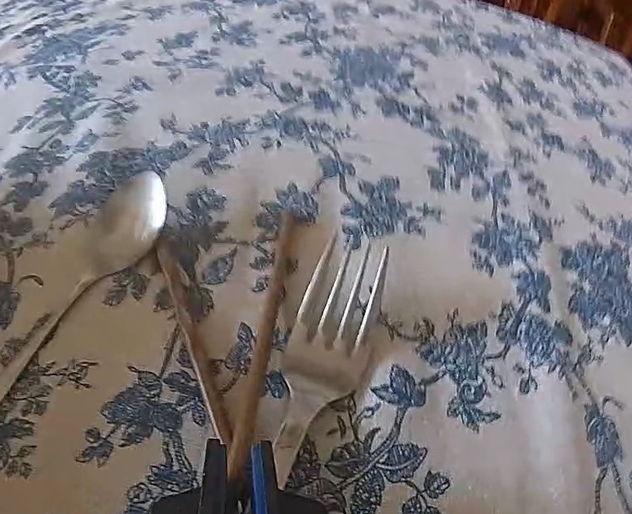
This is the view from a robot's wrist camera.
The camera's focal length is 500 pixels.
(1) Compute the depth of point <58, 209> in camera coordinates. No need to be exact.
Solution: About 20 cm
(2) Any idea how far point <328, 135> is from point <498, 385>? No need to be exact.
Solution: About 15 cm
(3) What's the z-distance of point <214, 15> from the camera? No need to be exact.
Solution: About 39 cm
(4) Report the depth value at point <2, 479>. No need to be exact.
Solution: About 12 cm
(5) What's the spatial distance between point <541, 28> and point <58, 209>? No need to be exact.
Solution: About 57 cm
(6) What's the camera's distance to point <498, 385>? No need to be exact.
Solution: About 16 cm
